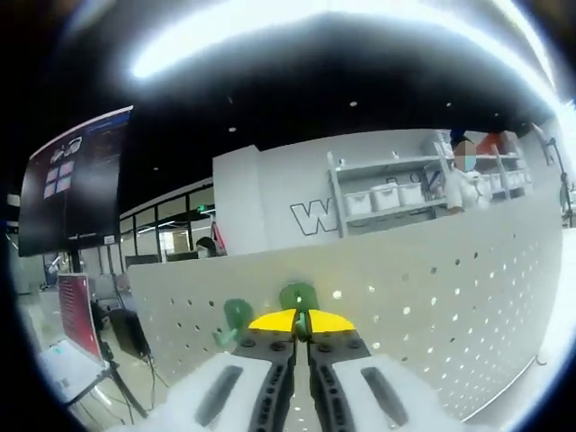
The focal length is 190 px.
Q: camera to point x=264, y=80 distance pls
A: 1.62 m.
Q: How long would a straight line from point x=305, y=175 to the held green hook seen at x=299, y=297 be?
A: 2.70 m.
Q: Determine the distance from point x=346, y=171 to point x=353, y=205.
A: 0.41 m.
Q: Quick one: depth of point x=165, y=198?
A: 3.50 m.
Q: How much farther away does point x=305, y=175 sit than the held green hook seen at x=299, y=297?
A: 2.60 m.
